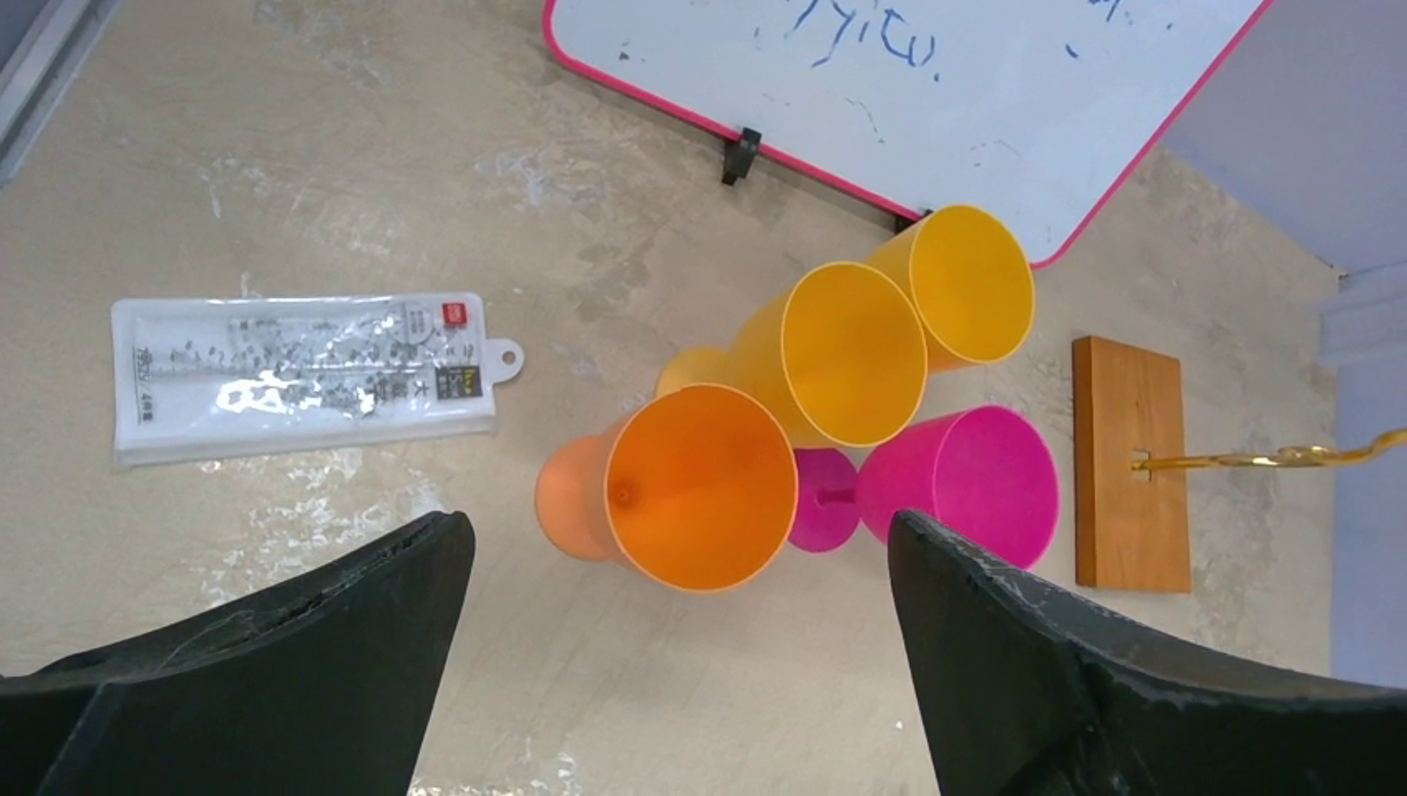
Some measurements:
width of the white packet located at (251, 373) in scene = 0.08m
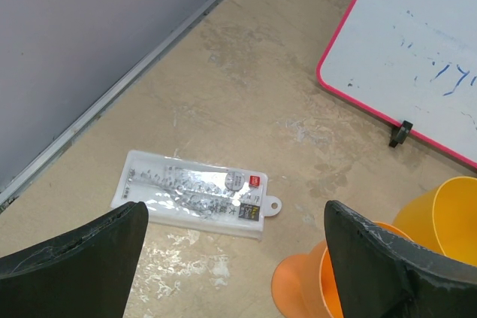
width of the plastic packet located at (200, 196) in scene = 0.08m
